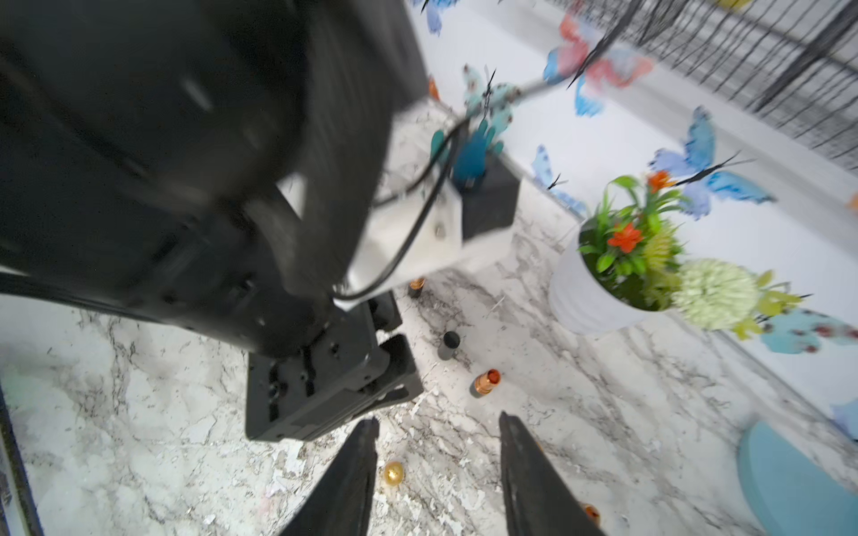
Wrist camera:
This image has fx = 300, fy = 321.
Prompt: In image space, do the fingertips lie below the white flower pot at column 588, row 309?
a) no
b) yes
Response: b) yes

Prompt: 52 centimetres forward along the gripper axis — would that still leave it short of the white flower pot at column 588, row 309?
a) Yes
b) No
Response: b) No

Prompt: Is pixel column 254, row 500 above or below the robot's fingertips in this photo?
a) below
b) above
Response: a) below

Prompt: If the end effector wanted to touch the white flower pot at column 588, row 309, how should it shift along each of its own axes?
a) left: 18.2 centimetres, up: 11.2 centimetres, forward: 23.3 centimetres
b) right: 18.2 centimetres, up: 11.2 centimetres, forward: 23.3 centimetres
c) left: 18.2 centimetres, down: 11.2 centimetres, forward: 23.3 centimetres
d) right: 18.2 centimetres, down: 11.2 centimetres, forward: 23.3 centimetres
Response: d) right: 18.2 centimetres, down: 11.2 centimetres, forward: 23.3 centimetres

